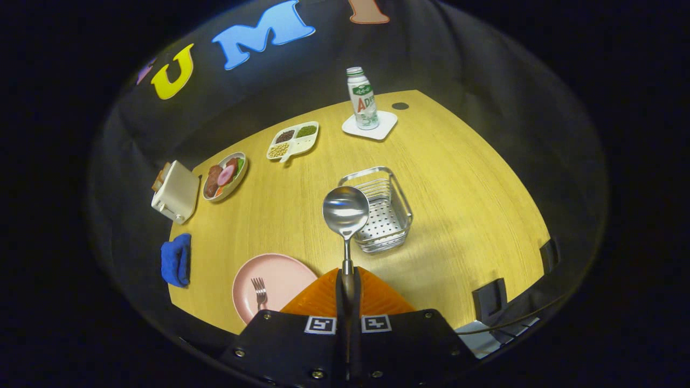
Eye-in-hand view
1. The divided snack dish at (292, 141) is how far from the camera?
47.2 centimeters
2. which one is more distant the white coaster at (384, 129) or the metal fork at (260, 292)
the white coaster
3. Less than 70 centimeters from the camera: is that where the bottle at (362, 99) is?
yes
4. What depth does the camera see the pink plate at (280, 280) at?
25.3 centimeters
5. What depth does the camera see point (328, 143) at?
44.6 centimeters
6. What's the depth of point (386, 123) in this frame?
43.8 centimeters
